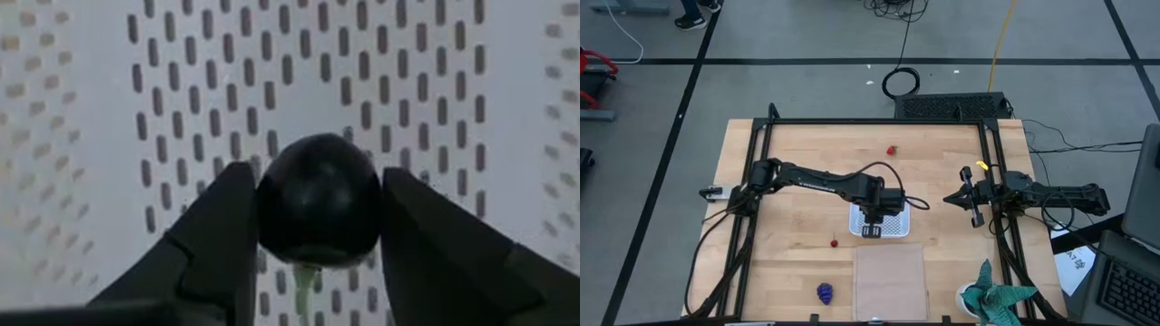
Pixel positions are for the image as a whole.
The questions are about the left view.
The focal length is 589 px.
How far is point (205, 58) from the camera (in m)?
0.163
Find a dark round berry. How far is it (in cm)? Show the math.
Location: (318, 198)
Edge pixels: (320, 134), (320, 267)
Apparent span = 267 − 134 = 133 px
True span ≈ 2.3 cm
Distance from the camera = focal length × true span ÷ apparent span = 589 × 2.3 ÷ 133 = 10.2 cm
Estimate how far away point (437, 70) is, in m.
0.162
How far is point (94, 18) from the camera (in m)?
0.161
